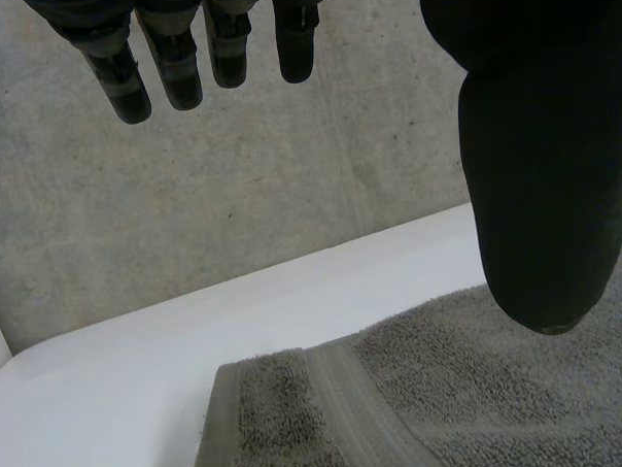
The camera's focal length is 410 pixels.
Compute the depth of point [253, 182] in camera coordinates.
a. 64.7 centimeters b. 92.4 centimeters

a. 64.7 centimeters

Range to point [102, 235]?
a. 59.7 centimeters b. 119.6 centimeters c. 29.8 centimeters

a. 59.7 centimeters

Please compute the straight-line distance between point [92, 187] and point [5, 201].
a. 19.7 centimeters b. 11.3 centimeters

b. 11.3 centimeters

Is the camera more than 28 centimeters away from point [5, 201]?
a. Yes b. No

a. Yes

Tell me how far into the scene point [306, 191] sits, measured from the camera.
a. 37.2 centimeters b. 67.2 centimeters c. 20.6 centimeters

b. 67.2 centimeters

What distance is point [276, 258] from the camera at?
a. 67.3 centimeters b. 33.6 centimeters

a. 67.3 centimeters

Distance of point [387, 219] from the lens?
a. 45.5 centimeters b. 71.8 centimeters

b. 71.8 centimeters

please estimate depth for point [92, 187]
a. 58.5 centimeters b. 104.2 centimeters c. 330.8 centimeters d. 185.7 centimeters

a. 58.5 centimeters

